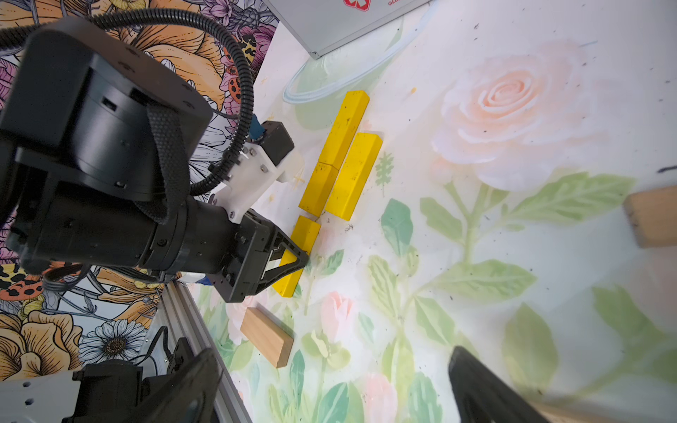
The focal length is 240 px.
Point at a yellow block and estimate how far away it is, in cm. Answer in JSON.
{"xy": [363, 153], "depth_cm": 25.6}
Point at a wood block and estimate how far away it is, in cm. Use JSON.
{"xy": [266, 335], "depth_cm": 28.3}
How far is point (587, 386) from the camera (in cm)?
12.6
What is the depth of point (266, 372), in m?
0.284
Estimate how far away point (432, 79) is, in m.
0.240
